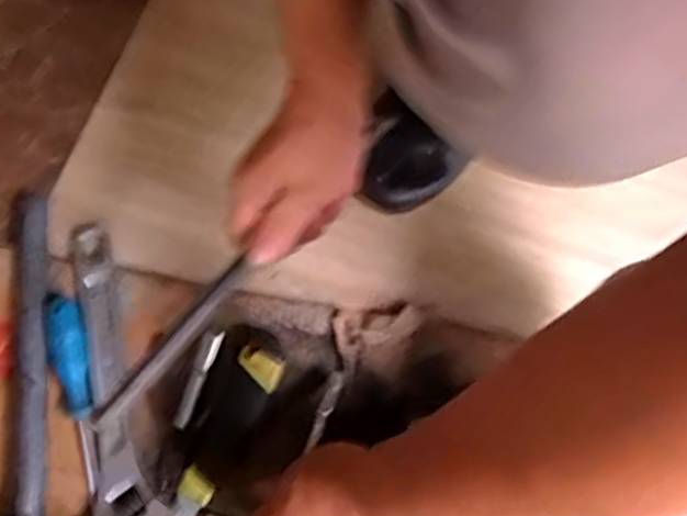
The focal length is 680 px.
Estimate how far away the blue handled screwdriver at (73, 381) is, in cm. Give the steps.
Opposite edges: (64, 294), (88, 495)
Physical size across the line of sight ≈ 16.1 cm
Apparent size = √((88 − 64)² + (495 − 294)²) = 202 px
Distance from the camera = focal length × physical size ÷ apparent size = 680 × 16.1 ÷ 202 = 54.2 cm
